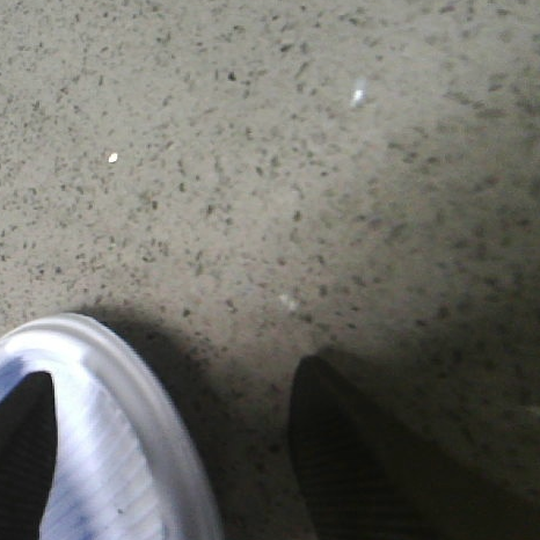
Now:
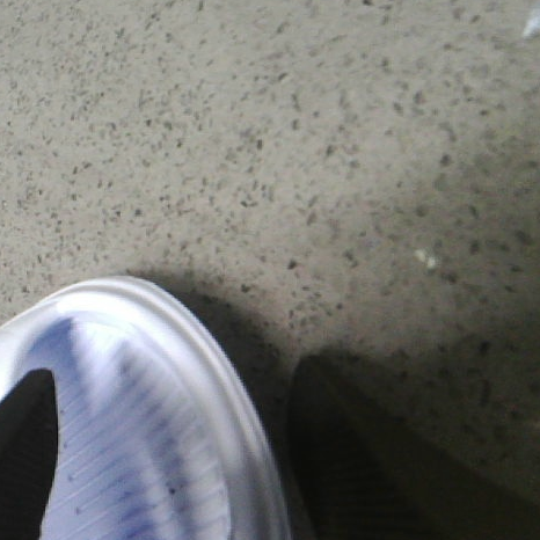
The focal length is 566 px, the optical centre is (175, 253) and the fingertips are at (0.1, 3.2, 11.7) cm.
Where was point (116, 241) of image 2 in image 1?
[41, 298]
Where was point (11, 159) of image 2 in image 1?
out of view
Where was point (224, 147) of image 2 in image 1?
[126, 208]
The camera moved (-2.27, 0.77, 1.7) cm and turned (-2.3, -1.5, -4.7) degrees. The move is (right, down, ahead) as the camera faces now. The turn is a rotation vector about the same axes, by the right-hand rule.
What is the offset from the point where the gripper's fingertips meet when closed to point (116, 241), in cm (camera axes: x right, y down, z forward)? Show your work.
Same point in image 1: (41, 298)
Lens distortion: small
With the camera's turn undone = (41, 298) rotated by (2.3, 1.5, 4.7) degrees = (55, 265)
Disparity in x = 55 - 116 = -61 px
Pixels from centre = 55 - 175 = -120 px
Depth = (focal length · move right - pixels from centre · move ahead) / disparity = (566 · (-2.27) - (-120) · 1.7) / (-61) = (-1284.82 - (-204)) / (-61) = -1080.82 / (-61) = 17.7 cm
Right of the camera = (x - centre x) · depth / focal length = (116 - 175) · 17.7 / 566 = -1.8 cm
Down from the camera = (y - centre y) · depth / focal length = (241 - 253) · 17.7 / 566 = -0.4 cm
Offset = (right, down, depth) - fingertips = (-1.8, -0.4, 17.7) - (0.1, 3.2, 11.7) = (-1.9, -3.6, 6.0) cm
Between the fingers? no
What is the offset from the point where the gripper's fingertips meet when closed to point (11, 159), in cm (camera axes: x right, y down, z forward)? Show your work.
Same point in image 1: out of view, so can't triangulate
Depth by eye ≈ 22.1 cm
Right of the camera = (x - centre x) · depth / focal length = (11 - 175) · 22.1 / 566 = -6.4 cm
Down from the camera = (y - centre y) · depth / focal length = (159 - 253) · 22.1 / 566 = -3.7 cm
Offset = (right, down, depth) - fingertips = (-6.4, -3.7, 22.1) - (0.1, 3.2, 11.7) = (-6.5, -6.9, 10.4) cm
Between the fingers? no
